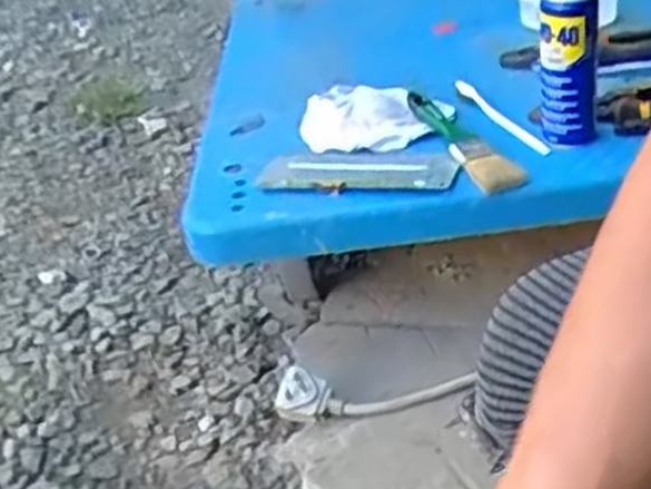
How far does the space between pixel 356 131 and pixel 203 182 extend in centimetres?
15.3

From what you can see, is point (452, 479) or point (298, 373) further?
point (298, 373)

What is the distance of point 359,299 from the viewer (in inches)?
37.81

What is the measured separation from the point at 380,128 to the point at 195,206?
0.19 metres

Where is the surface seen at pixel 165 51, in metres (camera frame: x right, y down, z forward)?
(-0.270, -0.332, 1.646)

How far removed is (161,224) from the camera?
1.16m

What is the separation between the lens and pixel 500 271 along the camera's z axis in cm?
97.1

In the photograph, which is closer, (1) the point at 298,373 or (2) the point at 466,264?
(1) the point at 298,373

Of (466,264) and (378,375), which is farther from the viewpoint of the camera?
(466,264)

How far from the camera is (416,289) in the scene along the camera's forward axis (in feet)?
3.17

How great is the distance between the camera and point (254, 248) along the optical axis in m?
0.80

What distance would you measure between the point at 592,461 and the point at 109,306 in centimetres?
74.0

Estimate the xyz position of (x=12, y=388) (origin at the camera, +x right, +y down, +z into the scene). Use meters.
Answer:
(-0.297, 0.141, 0.915)

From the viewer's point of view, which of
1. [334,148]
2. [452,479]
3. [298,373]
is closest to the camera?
[452,479]

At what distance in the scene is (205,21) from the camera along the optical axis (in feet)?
5.75

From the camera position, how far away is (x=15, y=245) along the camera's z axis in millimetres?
1147

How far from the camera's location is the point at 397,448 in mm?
757

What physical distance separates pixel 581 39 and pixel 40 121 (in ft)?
2.94

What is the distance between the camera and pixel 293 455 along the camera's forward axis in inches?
30.50

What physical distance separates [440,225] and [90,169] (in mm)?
652

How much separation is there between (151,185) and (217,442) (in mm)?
508

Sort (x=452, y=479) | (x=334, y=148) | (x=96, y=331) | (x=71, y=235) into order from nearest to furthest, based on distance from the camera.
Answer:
(x=452, y=479) < (x=334, y=148) < (x=96, y=331) < (x=71, y=235)

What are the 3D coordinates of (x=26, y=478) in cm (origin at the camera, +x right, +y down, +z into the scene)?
(-25.2, 20.1, 80.2)
